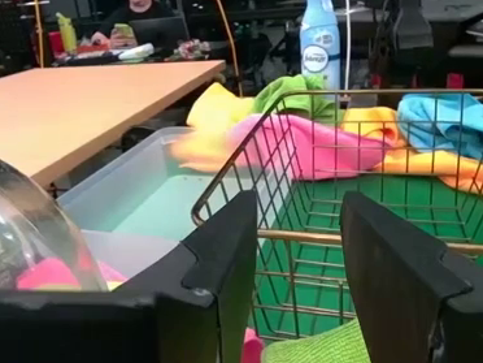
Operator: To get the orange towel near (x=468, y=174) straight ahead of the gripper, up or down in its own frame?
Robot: Down
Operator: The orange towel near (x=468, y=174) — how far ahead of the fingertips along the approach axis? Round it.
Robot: 14 inches
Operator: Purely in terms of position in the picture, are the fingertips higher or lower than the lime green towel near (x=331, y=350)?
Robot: Higher
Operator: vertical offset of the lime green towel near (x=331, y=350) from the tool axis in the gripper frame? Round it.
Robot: 4 inches down
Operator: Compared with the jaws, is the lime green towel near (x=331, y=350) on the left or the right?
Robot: Right
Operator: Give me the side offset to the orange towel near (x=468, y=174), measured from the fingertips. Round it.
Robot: 9 inches to the right
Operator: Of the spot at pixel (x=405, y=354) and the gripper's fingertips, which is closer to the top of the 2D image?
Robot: The gripper's fingertips
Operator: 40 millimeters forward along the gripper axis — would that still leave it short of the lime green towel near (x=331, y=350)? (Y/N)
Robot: Y
